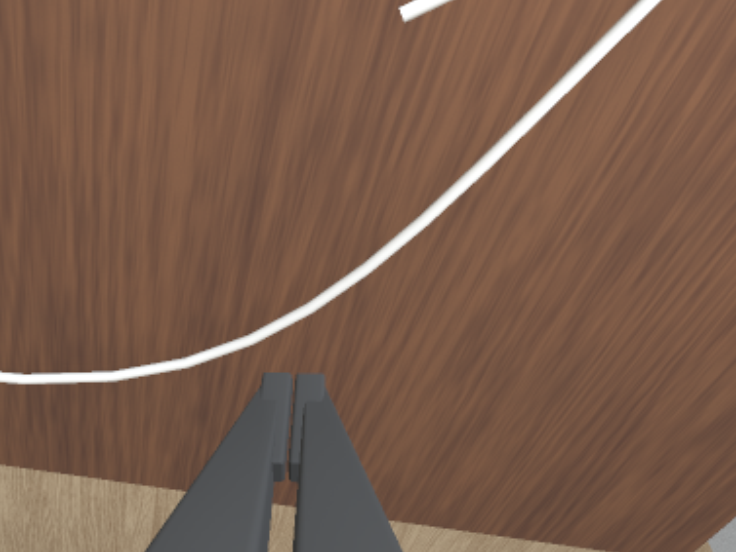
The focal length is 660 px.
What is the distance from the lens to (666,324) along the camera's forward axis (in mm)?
310

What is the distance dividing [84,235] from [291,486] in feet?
0.643

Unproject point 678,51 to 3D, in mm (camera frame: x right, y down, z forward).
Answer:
(104, -76, 231)

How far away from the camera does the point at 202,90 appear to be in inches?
9.03

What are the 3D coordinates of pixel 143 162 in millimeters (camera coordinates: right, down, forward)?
(-86, -43, 246)

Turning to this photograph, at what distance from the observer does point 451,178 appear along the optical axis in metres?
0.257

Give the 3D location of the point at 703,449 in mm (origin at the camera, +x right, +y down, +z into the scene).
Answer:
(184, 96, 371)

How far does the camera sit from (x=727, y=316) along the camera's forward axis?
0.309 meters

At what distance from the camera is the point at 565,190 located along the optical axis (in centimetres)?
26.3

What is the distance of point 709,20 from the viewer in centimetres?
22.5

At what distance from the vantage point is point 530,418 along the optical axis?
0.349m

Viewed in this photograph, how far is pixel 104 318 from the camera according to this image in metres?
0.293

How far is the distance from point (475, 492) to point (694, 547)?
162 millimetres

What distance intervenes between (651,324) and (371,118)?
16.7cm

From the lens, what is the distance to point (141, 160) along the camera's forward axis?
0.245 metres
